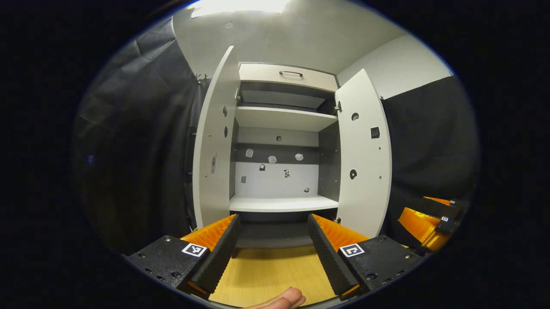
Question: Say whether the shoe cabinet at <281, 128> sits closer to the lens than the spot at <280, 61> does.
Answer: Yes

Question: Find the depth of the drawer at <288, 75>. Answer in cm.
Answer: Depth: 53.0 cm.

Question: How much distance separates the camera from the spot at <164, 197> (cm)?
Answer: Estimated at 56.1 cm.

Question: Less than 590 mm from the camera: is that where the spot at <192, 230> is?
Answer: No

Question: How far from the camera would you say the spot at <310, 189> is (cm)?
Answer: About 80.1 cm from the camera.

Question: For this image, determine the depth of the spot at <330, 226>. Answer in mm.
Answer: Around 110 mm.

